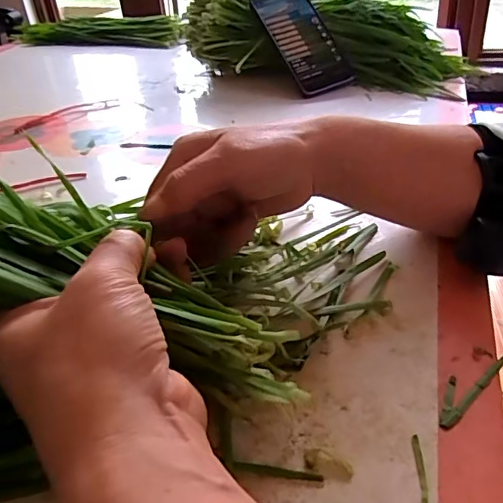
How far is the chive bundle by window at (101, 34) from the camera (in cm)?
87.3
